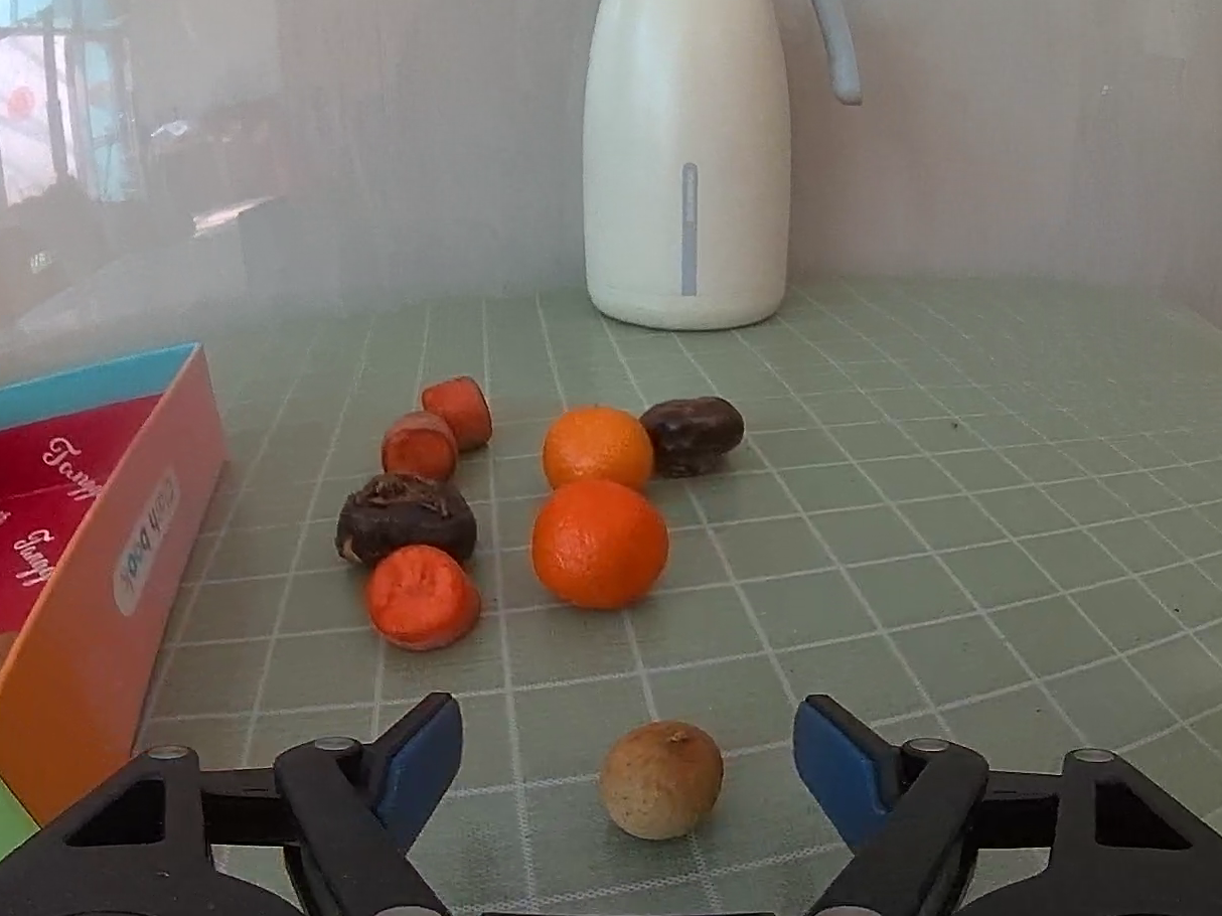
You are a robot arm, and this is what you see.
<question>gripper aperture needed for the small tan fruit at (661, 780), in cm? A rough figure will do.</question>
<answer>3 centimeters</answer>
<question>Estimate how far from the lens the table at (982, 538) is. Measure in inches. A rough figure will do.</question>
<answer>10 inches</answer>
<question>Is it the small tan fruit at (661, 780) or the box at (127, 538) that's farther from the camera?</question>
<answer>the box</answer>
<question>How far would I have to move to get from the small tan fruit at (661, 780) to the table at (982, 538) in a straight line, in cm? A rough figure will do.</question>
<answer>17 centimeters</answer>
